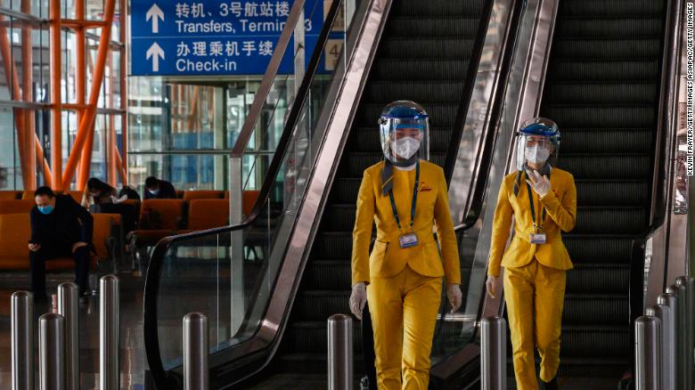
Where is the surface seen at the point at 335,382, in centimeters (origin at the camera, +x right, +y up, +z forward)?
(-4, -65, 420)

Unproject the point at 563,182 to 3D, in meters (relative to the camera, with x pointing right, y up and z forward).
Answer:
(1.27, 0.07, 7.13)

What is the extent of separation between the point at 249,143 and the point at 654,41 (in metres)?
5.00

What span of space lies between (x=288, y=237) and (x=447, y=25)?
405 centimetres

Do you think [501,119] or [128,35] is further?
[128,35]

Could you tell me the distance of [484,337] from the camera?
414 centimetres

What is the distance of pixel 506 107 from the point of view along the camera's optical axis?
33.5ft

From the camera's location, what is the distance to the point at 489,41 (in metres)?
10.8

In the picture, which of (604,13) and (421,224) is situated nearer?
(421,224)

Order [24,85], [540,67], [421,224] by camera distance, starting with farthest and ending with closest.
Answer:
[24,85], [540,67], [421,224]

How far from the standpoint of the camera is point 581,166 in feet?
35.1

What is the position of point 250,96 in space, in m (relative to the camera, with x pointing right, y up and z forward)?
(-2.11, 2.15, 26.55)

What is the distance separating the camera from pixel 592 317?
9.18 meters

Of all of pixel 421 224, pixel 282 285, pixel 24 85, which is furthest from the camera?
pixel 24 85

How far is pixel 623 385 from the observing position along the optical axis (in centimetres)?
764

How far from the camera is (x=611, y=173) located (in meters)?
10.8

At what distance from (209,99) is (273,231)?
59.1ft

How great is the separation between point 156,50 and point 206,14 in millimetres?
935

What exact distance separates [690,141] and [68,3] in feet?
75.2

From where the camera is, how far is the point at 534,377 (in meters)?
6.95

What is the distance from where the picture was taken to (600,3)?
12852 millimetres

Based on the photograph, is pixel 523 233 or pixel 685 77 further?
pixel 685 77

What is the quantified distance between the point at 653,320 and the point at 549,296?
106 inches
